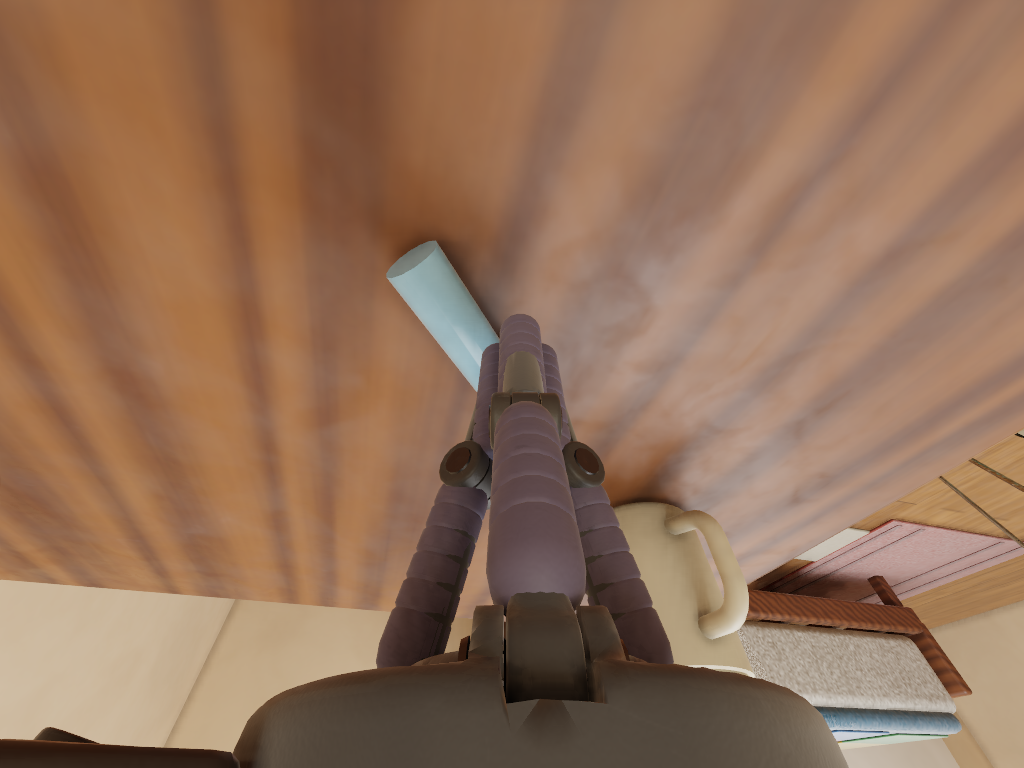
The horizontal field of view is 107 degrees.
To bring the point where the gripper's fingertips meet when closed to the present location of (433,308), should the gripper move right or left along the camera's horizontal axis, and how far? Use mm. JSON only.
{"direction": "left", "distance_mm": 31}

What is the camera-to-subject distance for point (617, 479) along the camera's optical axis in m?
0.25

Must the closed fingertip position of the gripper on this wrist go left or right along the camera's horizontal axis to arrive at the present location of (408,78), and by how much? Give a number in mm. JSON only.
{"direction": "left", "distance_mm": 33}

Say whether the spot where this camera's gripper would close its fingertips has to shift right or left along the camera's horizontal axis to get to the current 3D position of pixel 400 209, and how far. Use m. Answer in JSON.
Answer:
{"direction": "left", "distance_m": 0.042}

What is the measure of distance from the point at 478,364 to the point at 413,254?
48 mm

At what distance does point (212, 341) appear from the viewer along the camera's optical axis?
0.566 feet

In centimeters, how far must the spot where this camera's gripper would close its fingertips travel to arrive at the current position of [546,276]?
4.4

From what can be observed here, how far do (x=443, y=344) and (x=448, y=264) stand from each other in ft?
0.10

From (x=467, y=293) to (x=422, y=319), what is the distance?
0.064 feet

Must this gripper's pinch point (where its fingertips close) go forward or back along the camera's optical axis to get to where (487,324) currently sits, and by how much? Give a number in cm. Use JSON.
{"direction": "forward", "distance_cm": 2.3}

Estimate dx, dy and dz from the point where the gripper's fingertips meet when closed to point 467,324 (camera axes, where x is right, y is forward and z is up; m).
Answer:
(-0.020, 0.014, 0.016)

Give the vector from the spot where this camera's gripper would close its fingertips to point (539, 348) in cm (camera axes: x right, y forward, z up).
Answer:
(0.6, -1.3, 0.4)

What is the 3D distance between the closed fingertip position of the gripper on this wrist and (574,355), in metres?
0.06

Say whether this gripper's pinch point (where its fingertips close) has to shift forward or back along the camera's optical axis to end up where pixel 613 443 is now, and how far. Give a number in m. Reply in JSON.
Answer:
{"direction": "forward", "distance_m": 0.092}

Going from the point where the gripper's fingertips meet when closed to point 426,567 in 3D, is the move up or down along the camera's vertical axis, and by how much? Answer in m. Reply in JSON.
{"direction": "down", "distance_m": 0.048}

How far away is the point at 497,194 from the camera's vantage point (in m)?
0.13

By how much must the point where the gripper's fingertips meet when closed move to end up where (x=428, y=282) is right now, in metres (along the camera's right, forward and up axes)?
(-0.031, 0.000, 0.028)

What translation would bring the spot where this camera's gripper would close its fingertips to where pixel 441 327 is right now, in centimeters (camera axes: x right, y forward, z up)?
(-2.9, 1.1, 1.5)

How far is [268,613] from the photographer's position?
203.6 cm

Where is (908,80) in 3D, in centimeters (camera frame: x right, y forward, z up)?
(11.6, 11.2, 8.9)
